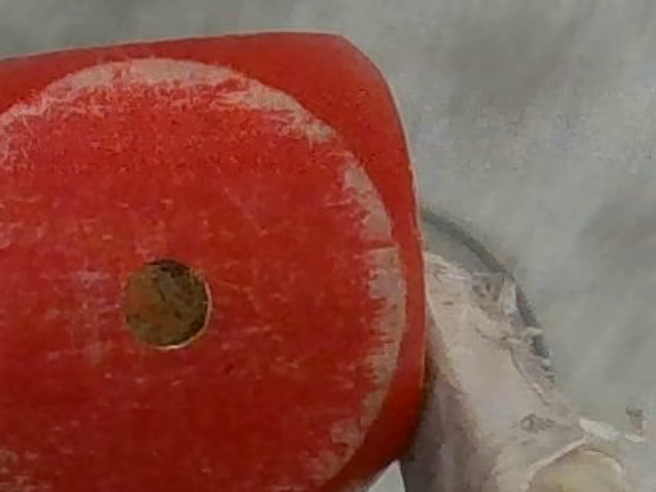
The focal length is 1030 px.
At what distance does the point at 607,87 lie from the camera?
576 millimetres

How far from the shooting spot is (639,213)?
58.8cm

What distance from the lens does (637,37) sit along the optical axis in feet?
1.89

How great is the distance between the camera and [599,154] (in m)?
0.58
